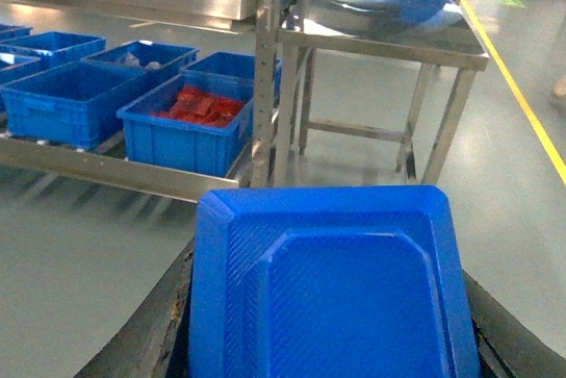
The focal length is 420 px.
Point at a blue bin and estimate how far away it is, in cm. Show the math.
Pixel: (330, 291)
Edge pixels: (193, 290), (465, 290)
Span in pixels = 465 - 193 = 272 px
Actual span ≈ 4.5 cm
Depth = focal length · actual span / span in pixels = 420 · 4.5 / 272 = 6.9 cm
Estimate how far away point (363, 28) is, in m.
1.194
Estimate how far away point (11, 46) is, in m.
1.822
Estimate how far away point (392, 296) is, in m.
0.066
